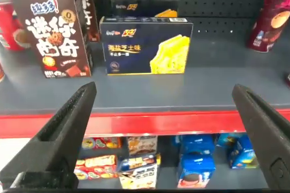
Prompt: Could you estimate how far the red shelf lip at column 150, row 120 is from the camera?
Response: 0.288m.

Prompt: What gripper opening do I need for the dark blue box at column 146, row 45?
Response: 0.103m.

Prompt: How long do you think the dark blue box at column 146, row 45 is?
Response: 0.157m.

